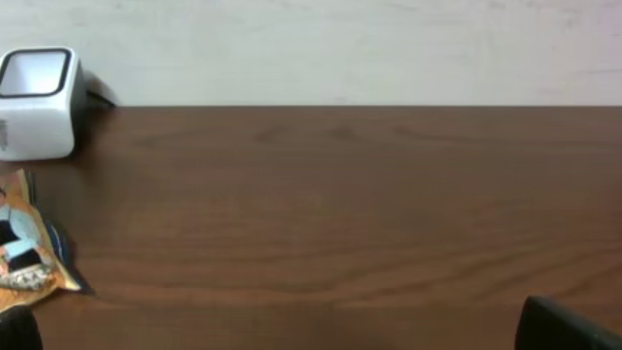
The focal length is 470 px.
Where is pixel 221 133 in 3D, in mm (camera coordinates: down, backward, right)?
(-48, -528, -103)

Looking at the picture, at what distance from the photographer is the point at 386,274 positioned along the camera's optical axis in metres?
0.344

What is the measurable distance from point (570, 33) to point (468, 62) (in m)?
0.124

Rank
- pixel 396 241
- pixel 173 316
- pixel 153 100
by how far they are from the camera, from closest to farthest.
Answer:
1. pixel 173 316
2. pixel 396 241
3. pixel 153 100

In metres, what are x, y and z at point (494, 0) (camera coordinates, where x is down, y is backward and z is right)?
(-0.205, -0.569, 0.215)

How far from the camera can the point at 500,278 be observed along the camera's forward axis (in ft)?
1.133

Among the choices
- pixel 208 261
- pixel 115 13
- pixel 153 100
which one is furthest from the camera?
pixel 153 100

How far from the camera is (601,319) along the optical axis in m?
0.317

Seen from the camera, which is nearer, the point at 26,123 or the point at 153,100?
the point at 26,123

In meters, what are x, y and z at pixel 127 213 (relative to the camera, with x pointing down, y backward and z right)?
(0.034, -0.391, -0.159)

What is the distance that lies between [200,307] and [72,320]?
8.3cm

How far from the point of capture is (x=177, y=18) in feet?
1.778

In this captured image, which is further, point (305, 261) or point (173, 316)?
point (305, 261)

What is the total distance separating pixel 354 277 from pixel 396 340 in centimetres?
5.8

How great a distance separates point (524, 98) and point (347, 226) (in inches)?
14.87

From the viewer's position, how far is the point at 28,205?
0.320 meters

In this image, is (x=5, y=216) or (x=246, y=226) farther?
(x=246, y=226)

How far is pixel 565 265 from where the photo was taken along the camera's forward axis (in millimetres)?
362

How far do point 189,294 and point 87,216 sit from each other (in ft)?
0.447

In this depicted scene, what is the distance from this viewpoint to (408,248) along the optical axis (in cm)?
37.1

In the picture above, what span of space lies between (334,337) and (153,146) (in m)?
0.309

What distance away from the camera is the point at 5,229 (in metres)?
0.293

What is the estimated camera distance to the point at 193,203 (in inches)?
16.08
